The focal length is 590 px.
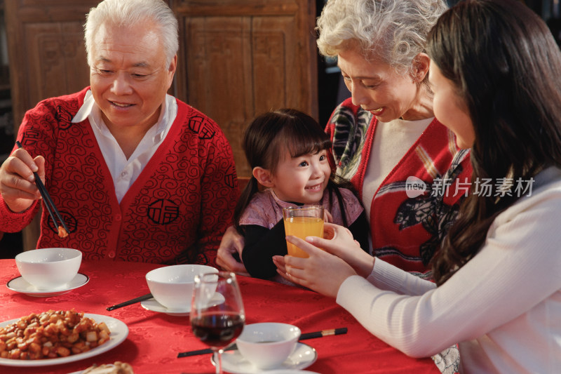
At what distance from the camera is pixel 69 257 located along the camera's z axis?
1.57m

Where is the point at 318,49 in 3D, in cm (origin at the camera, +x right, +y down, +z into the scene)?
(23, -85, 366)

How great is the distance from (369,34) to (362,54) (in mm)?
64

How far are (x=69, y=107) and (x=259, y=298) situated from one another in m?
1.16

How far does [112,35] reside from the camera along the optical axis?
1.93 meters

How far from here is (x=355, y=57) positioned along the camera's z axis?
1783 mm

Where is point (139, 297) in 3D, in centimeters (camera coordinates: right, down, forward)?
(-33, 26, 140)

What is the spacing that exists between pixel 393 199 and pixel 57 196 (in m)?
1.18

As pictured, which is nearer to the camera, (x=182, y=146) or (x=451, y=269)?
(x=451, y=269)

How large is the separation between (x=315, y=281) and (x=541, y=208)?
1.73ft

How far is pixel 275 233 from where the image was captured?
6.02 ft

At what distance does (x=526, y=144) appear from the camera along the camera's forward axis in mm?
1166

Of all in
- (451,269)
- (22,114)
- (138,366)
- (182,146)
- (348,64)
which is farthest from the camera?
(22,114)

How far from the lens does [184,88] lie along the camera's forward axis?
3611 mm

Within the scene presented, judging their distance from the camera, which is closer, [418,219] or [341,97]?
[418,219]

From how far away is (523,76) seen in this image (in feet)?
3.67

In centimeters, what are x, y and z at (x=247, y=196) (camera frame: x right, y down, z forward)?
(-12, 3, 205)

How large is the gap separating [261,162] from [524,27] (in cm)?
106

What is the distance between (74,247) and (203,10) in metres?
1.88

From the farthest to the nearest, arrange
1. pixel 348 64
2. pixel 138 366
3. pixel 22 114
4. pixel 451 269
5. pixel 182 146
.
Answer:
pixel 22 114 → pixel 182 146 → pixel 348 64 → pixel 451 269 → pixel 138 366

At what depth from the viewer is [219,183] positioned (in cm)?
217

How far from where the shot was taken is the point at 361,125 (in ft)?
6.96

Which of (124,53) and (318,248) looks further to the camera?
(124,53)
